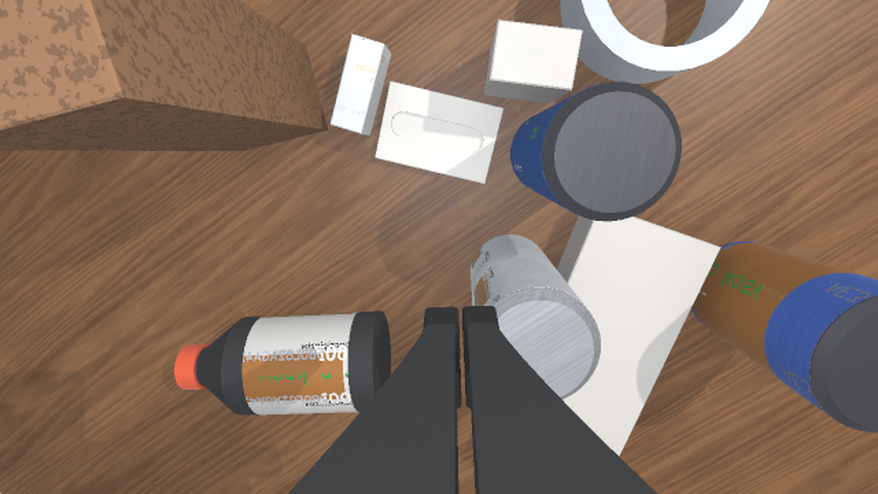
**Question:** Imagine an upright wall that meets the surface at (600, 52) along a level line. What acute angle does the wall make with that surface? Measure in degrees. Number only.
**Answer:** 0

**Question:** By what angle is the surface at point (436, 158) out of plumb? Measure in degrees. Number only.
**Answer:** 90

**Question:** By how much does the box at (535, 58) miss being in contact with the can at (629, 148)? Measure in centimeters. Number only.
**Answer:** 0.5

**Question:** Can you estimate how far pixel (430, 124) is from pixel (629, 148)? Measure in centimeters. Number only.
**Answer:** 15.5

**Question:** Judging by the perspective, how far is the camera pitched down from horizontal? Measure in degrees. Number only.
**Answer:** 78

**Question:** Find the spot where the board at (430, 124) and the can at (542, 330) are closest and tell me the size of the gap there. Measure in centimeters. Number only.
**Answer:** 3.7

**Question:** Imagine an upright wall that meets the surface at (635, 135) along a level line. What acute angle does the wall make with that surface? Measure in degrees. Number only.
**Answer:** 90

